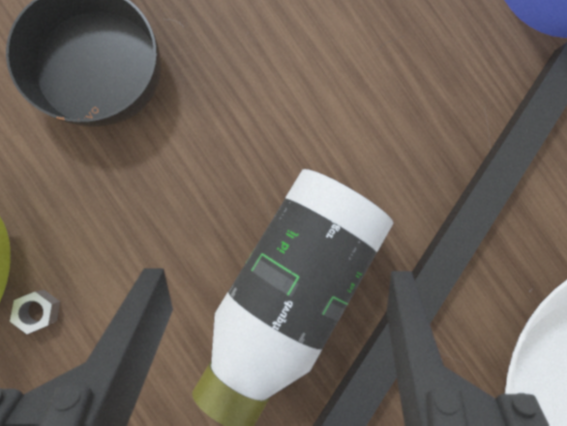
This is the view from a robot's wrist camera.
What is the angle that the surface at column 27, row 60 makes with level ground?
79°
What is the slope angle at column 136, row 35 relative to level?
0°
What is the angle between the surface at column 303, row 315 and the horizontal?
16°
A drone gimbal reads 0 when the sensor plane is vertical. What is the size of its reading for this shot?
87°
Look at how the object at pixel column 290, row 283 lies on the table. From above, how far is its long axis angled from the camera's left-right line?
59°
